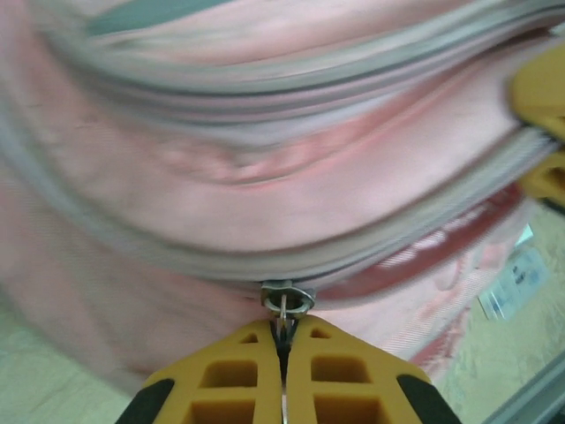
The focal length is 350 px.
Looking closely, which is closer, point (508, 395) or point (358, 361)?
point (358, 361)

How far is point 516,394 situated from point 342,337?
394 mm

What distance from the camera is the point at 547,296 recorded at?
429 mm

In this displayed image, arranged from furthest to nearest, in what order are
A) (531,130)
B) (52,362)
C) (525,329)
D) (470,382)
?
(525,329)
(470,382)
(52,362)
(531,130)

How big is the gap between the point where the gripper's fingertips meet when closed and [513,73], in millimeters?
101

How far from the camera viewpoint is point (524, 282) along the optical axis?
0.399 m

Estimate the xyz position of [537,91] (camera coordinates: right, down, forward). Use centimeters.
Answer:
(6.8, -3.1, 9.0)

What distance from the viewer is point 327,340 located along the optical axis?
0.254 feet

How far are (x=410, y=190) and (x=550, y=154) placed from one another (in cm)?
4.4

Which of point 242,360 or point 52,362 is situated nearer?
point 242,360

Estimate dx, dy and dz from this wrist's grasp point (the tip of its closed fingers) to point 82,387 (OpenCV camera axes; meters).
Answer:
(-0.107, 0.062, 0.091)

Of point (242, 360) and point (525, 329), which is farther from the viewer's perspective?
point (525, 329)

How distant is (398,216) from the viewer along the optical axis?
3.70 inches

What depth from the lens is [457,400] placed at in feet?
1.019

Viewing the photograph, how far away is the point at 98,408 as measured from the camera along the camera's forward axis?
0.609 ft

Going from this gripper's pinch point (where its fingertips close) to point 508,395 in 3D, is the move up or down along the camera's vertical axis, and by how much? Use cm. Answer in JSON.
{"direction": "down", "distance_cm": 15.3}

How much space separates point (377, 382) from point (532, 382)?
0.431 meters

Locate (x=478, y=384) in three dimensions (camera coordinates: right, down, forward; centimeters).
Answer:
(19.3, 16.9, 32.9)

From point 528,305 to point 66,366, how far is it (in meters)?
0.467

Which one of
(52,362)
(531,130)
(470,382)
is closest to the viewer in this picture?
(531,130)

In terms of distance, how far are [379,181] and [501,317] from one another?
0.373m

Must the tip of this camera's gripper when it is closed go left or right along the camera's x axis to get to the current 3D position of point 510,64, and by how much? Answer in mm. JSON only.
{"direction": "right", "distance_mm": 68}

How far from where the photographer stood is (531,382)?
0.368 m

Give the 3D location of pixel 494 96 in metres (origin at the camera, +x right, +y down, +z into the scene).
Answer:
(0.063, -0.033, 0.099)

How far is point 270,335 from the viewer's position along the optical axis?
0.081 m

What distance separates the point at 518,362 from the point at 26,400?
437 mm

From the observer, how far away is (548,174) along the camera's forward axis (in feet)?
0.345
